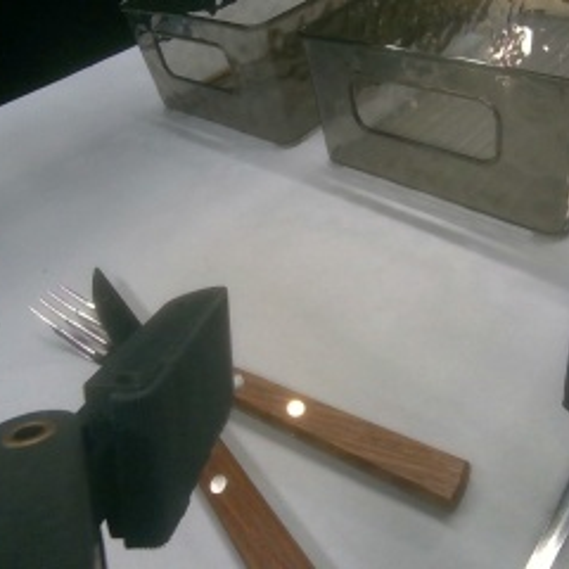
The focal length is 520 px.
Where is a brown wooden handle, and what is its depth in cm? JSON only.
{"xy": [354, 437], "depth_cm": 17.2}
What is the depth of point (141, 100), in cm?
42.3
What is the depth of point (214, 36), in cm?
30.6
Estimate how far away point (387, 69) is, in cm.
23.5
